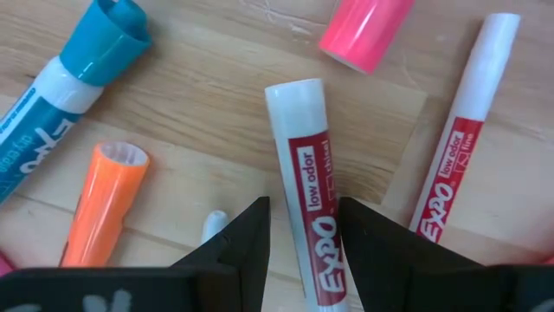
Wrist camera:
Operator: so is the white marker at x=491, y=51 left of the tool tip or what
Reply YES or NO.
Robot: NO
